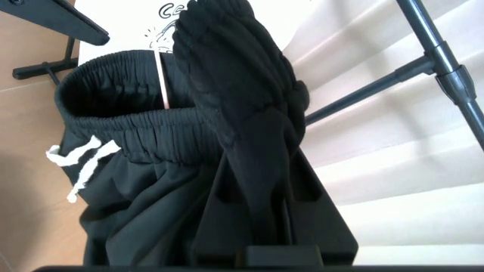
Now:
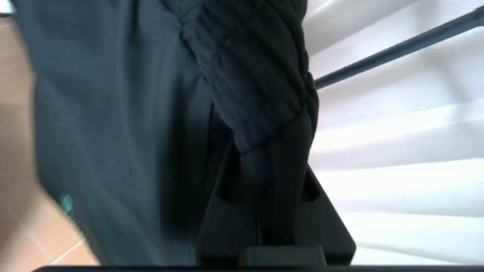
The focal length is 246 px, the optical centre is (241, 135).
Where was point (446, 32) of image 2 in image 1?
[379, 85]
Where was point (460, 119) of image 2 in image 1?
[424, 153]
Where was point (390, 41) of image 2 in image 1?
[353, 89]
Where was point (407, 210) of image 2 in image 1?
[396, 243]
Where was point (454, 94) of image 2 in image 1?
[414, 132]
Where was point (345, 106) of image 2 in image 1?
[326, 146]
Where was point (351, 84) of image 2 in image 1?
[328, 126]
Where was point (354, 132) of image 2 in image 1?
[336, 169]
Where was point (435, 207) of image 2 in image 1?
[421, 238]
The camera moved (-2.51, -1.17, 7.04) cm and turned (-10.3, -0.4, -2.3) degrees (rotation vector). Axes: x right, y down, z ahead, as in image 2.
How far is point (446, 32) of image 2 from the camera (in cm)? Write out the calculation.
In image 1: (379, 85)
Lens distortion: small
Without the rotation = (379, 85) rotated by (10.3, 0.4, 2.3) degrees = (392, 42)
Parallax in x = 392 - 446 = -54 px
Pixels from centre = 392 - 241 = 151 px
Depth = (focal length * move right - pixels from centre * move ahead) / parallax = (246 * (-2.51) - 151 * 7.04) / (-54) = (-617.46 - 1063.04) / (-54) = -1680.5 / (-54) = 31.1 cm
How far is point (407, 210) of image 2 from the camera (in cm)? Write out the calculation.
In image 1: (396, 243)
Lens distortion: small
Without the rotation = (396, 243) rotated by (10.3, 0.4, 2.3) degrees = (386, 200)
Parallax in x = 386 - 407 = -21 px
Pixels from centre = 386 - 241 = 145 px
Depth = (focal length * move right - pixels from centre * move ahead) / parallax = (246 * (-2.51) - 145 * 7.04) / (-21) = (-617.46 - 1020.8) / (-21) = -1638.26 / (-21) = 78.0 cm
